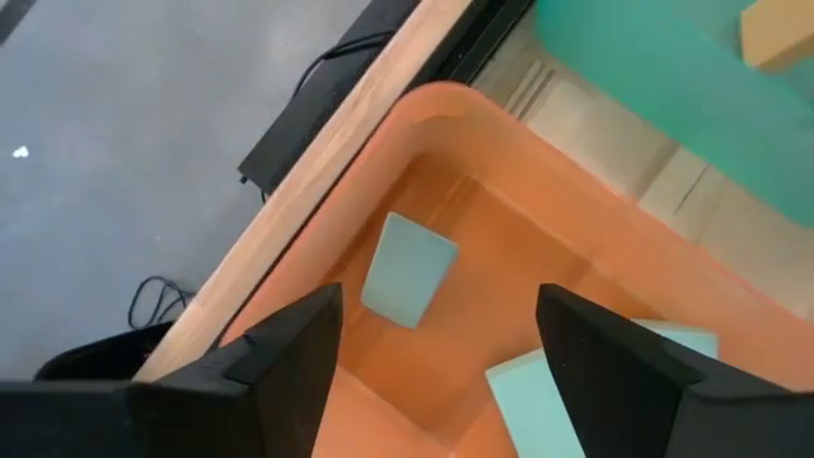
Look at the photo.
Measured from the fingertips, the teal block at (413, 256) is 5cm away.
